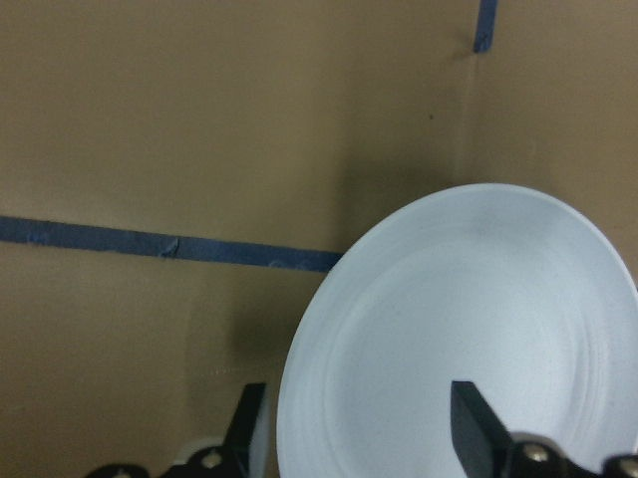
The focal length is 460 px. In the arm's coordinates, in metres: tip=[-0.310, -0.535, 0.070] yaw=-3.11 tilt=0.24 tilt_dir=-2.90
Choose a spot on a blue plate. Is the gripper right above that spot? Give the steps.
Blue plate: pixel (328, 328)
Where the gripper would land: (321, 359)
Error right in the picture ≈ 0.003 m
Error up in the picture ≈ 0.015 m
Picture right, in the arm's axes = (cos(yaw), sin(yaw)) = (cos(-3.11), sin(-3.11)) = (-1.000, -0.032)
Picture up, in the arm's axes = (-sin(yaw), cos(yaw)) = (0.032, -1.000)
Move = error right * picture right + error up * picture up = 0.003 * (-1.000, -0.032) + 0.015 * (0.032, -1.000) = (-0.003, -0.015) m
New position = tip + move = (-0.310, -0.535) + (-0.003, -0.015) = (-0.313, -0.550) m
Distance to move = sqrt((-0.003)^2 + (-0.015)^2) = 0.015 m
Lined up (within 0.02 m)? 0.015 < 0.02, so yes
